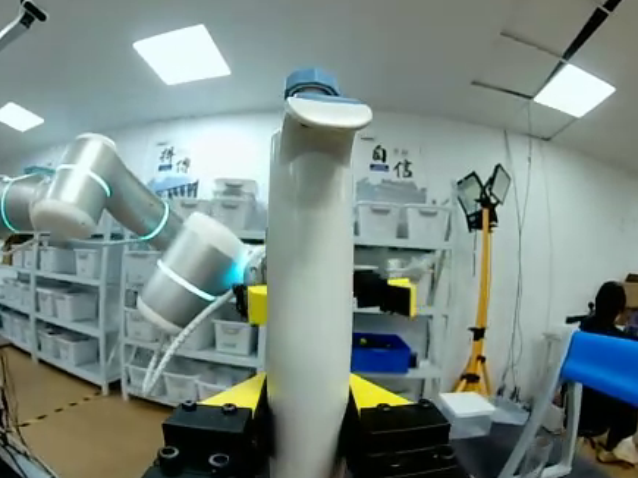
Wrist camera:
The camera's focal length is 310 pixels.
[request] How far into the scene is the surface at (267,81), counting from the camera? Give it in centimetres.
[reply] approx. 229.1 cm
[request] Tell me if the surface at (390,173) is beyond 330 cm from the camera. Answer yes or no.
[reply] no
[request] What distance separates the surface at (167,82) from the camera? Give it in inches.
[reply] approx. 83.8 in
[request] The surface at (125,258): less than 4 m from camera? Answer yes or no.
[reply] yes
